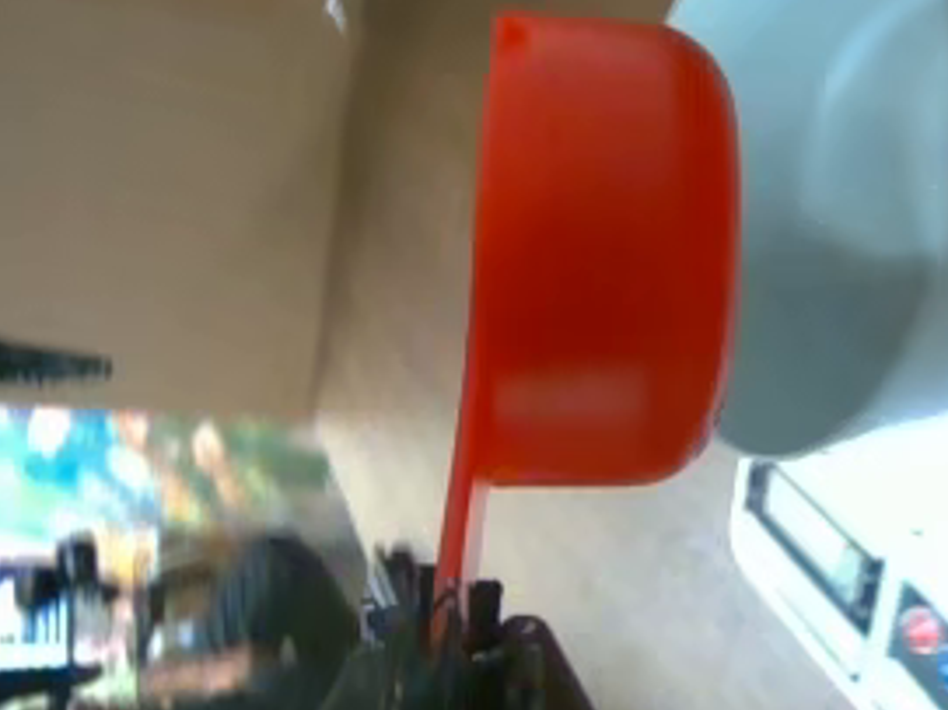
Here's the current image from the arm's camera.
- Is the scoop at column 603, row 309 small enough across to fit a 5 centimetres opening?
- Yes
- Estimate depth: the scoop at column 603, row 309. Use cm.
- Its depth is about 10.8 centimetres.
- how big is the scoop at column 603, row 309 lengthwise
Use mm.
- It comes to about 48 millimetres.
